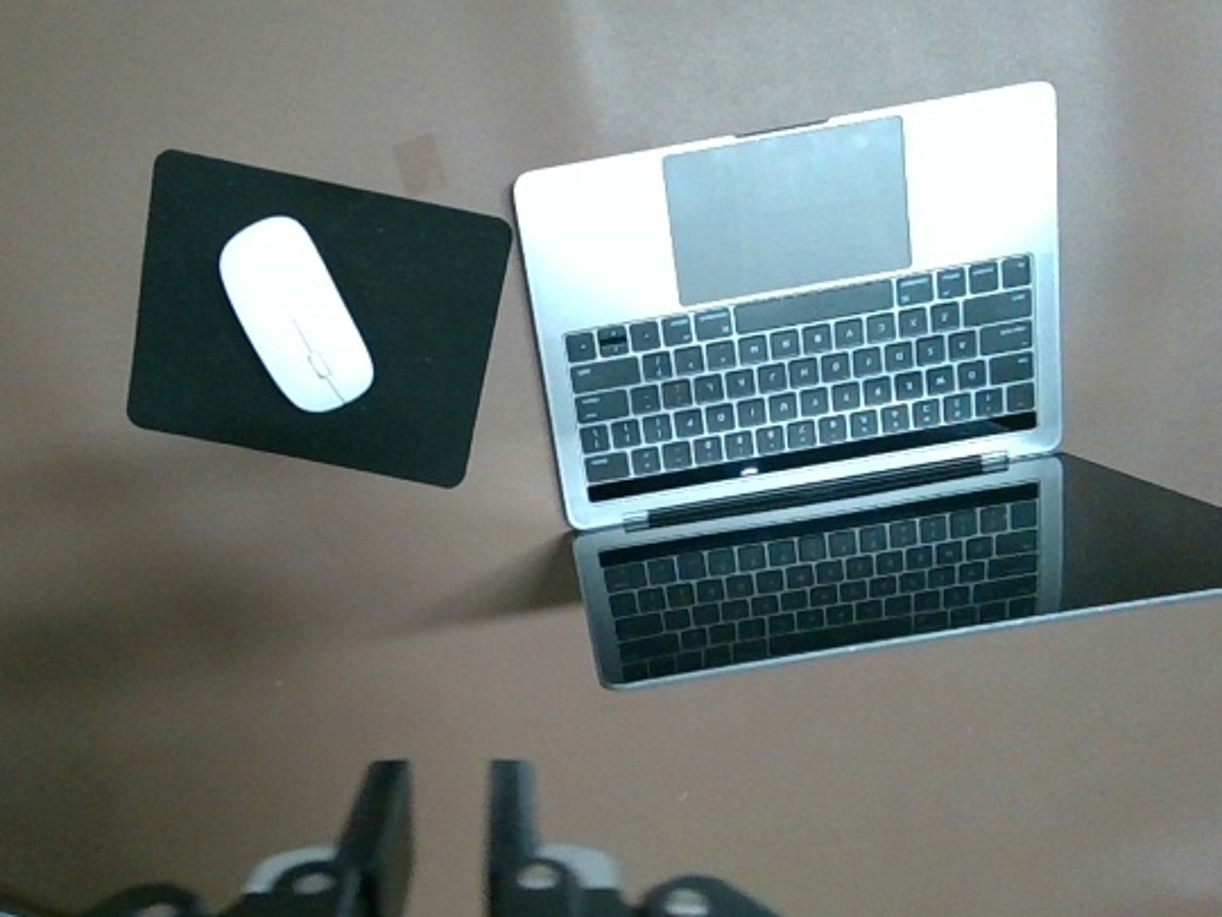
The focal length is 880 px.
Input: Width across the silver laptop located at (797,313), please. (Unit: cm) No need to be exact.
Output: Just about 21 centimeters.
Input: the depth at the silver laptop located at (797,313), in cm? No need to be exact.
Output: I'd say 50 centimeters.
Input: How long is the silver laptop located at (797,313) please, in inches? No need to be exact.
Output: It comes to about 12 inches.
